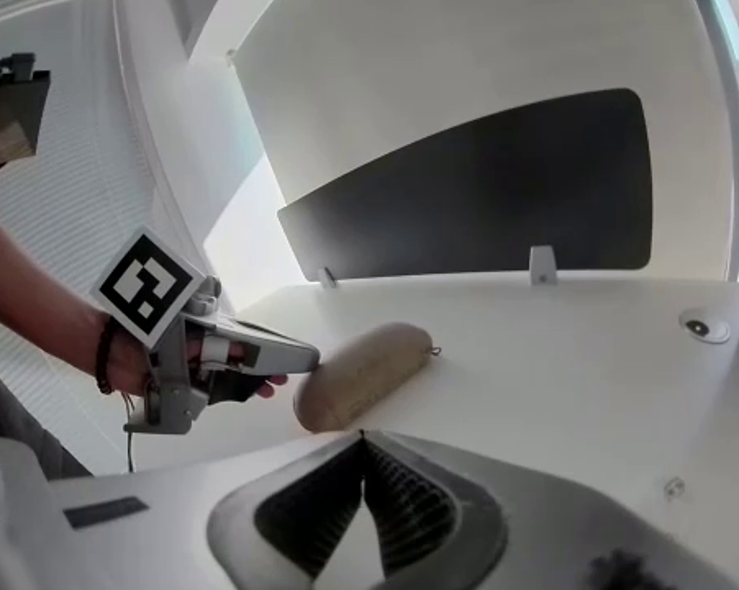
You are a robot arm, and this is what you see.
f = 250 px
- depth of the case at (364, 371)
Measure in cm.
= 23.4
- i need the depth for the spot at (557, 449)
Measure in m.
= 0.136
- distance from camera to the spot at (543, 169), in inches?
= 10.7
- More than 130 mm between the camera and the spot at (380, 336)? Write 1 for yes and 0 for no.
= 1
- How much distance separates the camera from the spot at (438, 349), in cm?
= 29.3
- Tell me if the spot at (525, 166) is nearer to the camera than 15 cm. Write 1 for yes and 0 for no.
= 0
